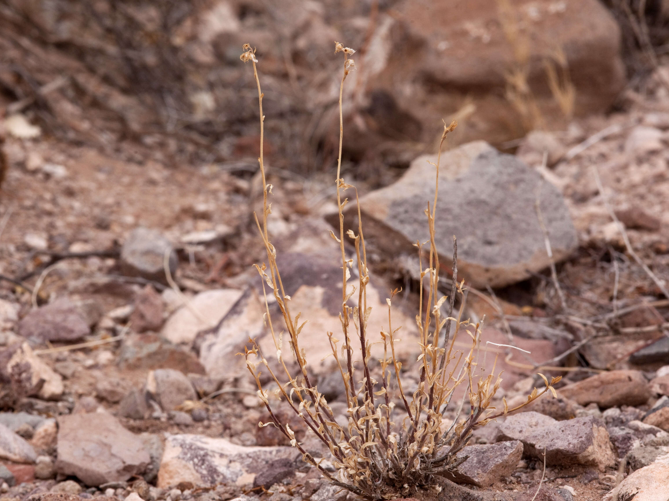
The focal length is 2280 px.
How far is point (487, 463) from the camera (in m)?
1.936
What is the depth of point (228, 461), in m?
2.039
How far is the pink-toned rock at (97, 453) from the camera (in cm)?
204.7
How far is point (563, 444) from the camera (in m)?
1.953
